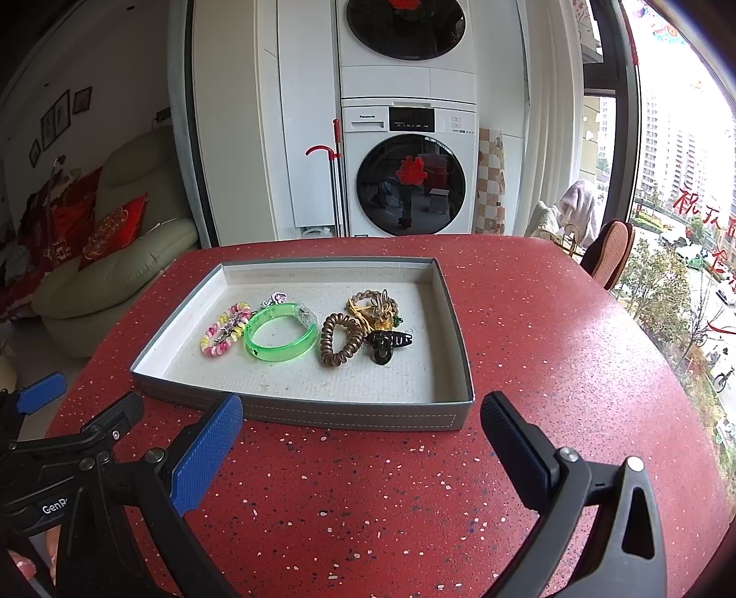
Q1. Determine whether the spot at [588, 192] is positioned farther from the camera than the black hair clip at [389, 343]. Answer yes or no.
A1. Yes.

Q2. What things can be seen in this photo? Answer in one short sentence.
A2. A shallow box of hair ties and bracelets sits on a red speckled table, with white laundry machines, a sofa and a window behind it.

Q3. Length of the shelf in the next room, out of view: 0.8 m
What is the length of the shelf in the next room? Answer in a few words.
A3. 0.8 m

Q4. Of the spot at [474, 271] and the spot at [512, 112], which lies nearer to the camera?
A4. The spot at [474, 271].

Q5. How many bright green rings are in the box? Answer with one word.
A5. One

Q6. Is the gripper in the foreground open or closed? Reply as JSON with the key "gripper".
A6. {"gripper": "open"}

